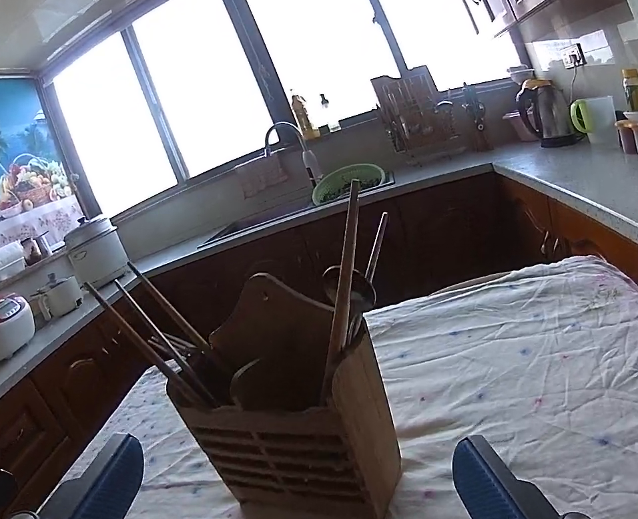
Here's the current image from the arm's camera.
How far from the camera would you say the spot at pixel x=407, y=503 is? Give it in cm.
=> About 26.8 cm.
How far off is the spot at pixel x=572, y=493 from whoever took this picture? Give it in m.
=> Estimated at 0.215 m.
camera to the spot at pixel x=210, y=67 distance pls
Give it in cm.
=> 206.5 cm, roughly.
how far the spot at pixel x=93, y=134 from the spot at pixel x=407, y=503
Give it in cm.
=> 267.5 cm or so.
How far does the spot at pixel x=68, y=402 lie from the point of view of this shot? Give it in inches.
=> It's about 41.9 in away.
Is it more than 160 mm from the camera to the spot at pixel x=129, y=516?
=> yes
